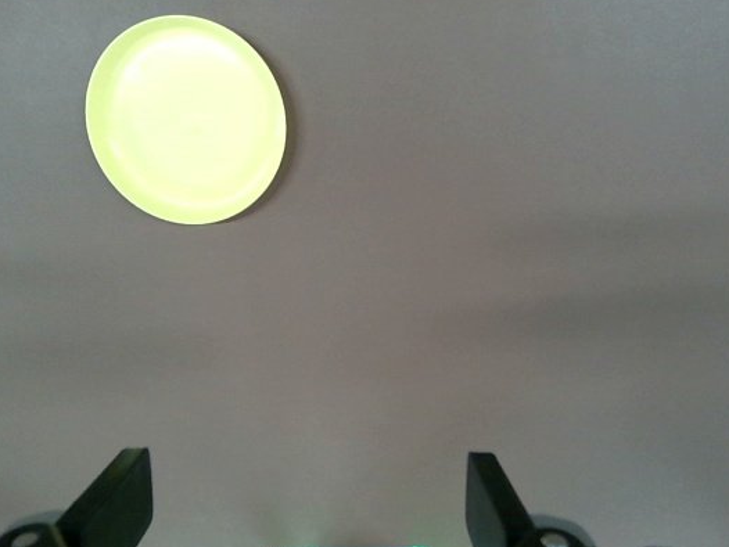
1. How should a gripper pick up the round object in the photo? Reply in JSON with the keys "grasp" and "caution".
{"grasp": "pinch it by the rim", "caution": "grip gently and keep it level while lifting"}
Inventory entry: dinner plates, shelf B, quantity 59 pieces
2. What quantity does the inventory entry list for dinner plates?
59 pieces
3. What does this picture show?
A round yellow-green plate lies on a plain grey surface, with two dark gripper fingers visible at the bottom edge.
4. Tell me the distance from the camera to the yellow plate at (186, 121). Tell me briefly.
Looks like 497mm.
5. Estimate the camera's range to the surface at (187, 126). Tell me briefly.
About 499mm from the camera.
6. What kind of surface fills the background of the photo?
A plain, smooth grey surface
7. If I drew a straight line from the surface at (187, 126) to the yellow plate at (186, 121), how long would it be? Answer in a sentence.
That's roughly 5mm.
